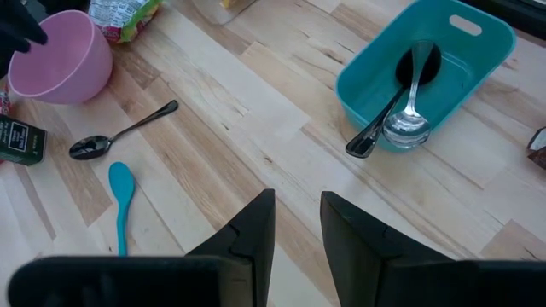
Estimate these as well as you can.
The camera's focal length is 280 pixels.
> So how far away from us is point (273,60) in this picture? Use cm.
About 38.1 cm.
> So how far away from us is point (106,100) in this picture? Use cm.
About 44.0 cm.
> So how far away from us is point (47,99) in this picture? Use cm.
About 38.6 cm.
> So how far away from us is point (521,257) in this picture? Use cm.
About 24.2 cm.
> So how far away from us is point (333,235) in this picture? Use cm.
About 8.8 cm.
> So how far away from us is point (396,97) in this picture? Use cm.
About 27.6 cm.
